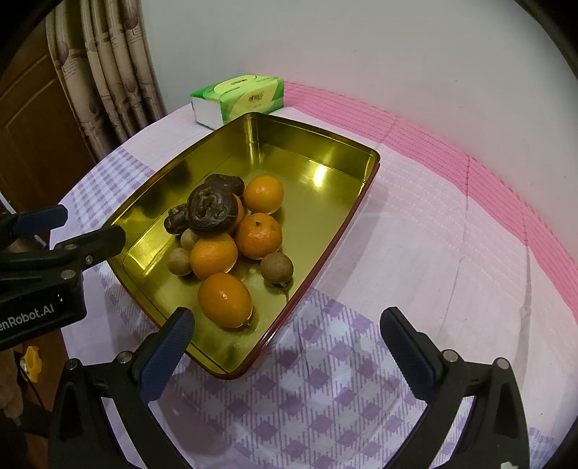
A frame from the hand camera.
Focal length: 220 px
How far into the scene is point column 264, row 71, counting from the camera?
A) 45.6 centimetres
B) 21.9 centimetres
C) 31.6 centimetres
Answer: A
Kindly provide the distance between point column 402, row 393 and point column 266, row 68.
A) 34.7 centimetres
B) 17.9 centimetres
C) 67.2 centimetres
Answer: C
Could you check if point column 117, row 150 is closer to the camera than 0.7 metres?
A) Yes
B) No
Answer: A
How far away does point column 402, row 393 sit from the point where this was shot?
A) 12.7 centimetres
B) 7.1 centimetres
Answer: A
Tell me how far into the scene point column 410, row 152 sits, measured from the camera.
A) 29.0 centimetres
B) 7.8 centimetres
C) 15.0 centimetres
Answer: A
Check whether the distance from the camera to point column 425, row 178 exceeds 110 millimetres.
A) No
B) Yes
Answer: B
